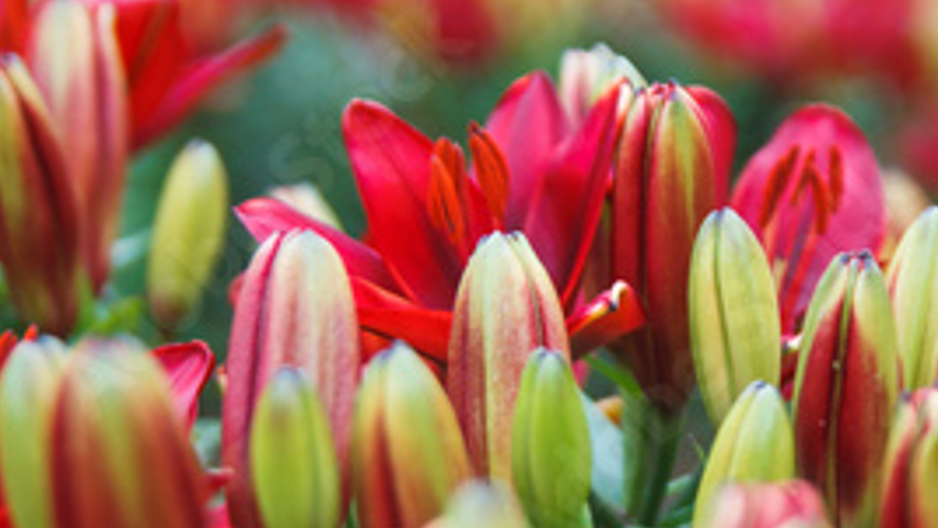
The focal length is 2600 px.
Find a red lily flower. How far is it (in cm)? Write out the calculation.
Pixel: (470, 208)
Endpoints: (253, 236), (607, 190)
Apparent size = √((607 - 253)² + (236 - 190)²) = 357 px
Real size ≈ 9.7 cm
Distance from the camera = focal length × real size / apparent size = 2600 × 9.7 / 357 = 70.6 cm
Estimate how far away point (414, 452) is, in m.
0.61
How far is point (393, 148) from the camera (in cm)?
71.0
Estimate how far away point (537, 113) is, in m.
0.74
